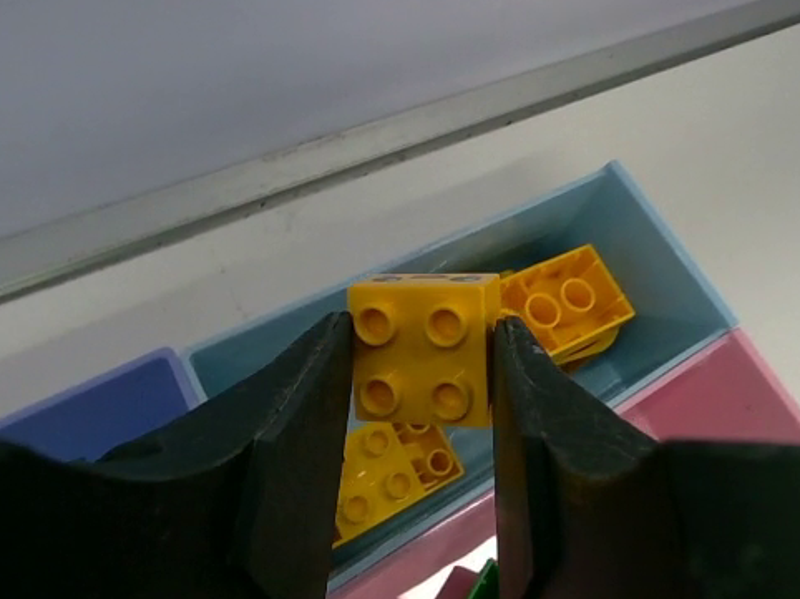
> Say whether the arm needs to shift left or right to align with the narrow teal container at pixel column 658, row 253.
Confirmed: right.
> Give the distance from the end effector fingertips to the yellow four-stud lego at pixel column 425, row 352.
The gap is 1.1 centimeters.
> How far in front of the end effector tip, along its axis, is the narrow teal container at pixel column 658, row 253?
Roughly 6.9 centimeters.
